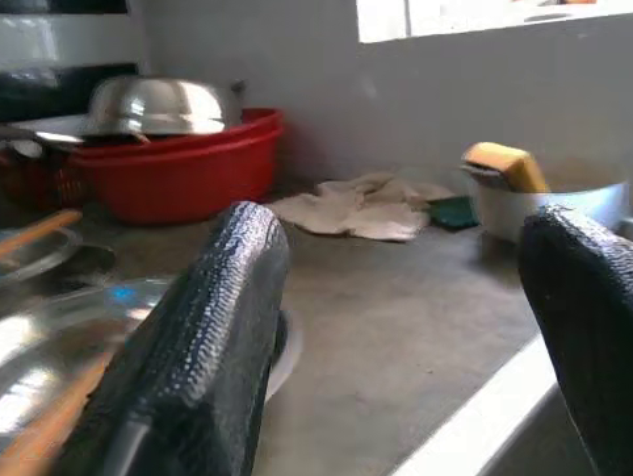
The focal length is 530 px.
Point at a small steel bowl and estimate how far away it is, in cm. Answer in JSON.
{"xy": [150, 105], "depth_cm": 67.0}
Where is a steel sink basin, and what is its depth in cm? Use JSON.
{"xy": [511, 446], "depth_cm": 25.4}
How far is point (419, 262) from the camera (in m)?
0.464
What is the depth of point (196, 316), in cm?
6.4
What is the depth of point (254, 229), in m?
0.088
